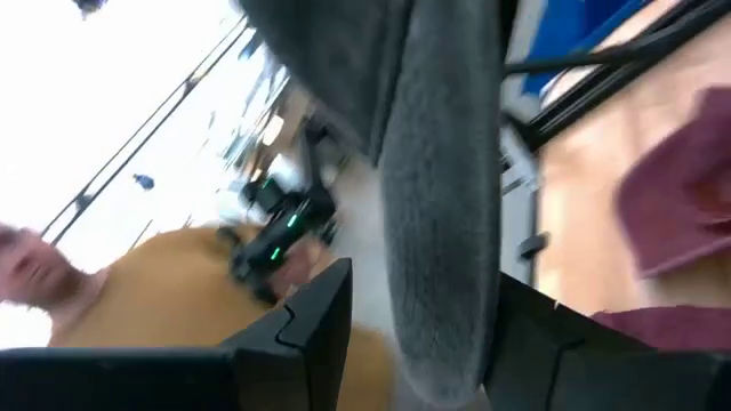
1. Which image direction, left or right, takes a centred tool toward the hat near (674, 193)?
right
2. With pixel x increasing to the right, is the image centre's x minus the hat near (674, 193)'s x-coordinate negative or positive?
negative
